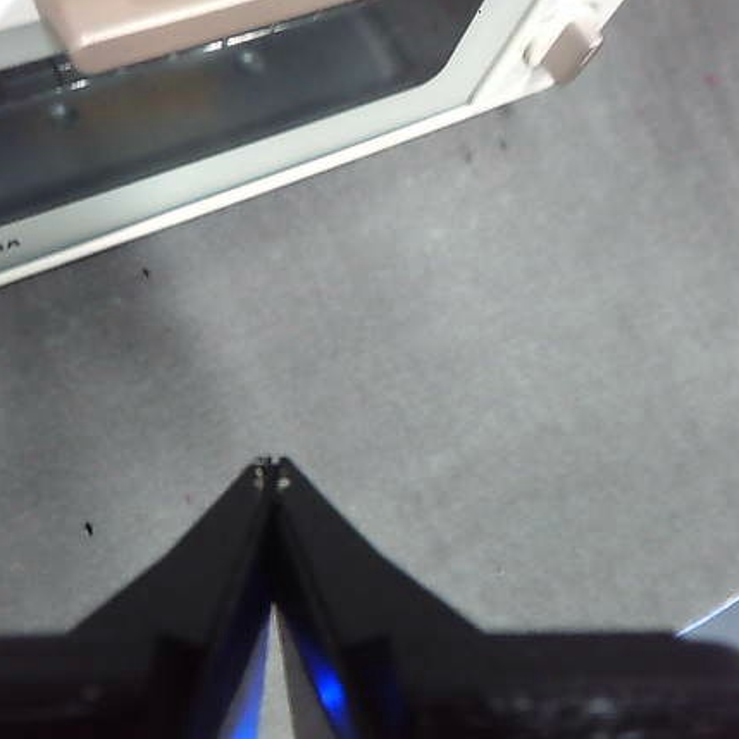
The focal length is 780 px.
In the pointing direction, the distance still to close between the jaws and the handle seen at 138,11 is 4.0 inches.
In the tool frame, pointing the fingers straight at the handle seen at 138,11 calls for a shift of 1.3 inches to the left and 3.0 inches up.
